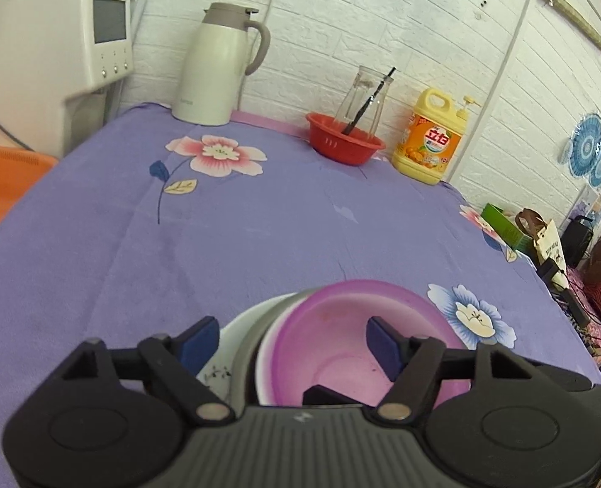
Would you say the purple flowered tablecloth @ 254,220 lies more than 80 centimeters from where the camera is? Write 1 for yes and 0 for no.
0
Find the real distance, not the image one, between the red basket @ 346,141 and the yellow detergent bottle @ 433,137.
That's roughly 26.1 centimeters.
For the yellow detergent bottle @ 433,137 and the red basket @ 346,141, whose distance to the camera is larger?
The yellow detergent bottle, I'd say.
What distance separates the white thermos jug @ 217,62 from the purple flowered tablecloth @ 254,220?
Around 37.3 centimeters, point to point.
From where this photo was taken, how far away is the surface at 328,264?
Estimated at 32.7 centimeters.
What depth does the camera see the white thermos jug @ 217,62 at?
Approximately 50.5 centimeters.
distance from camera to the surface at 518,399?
Maybe 5.4 centimeters.
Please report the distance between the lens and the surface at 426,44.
Its depth is about 63.5 centimeters.
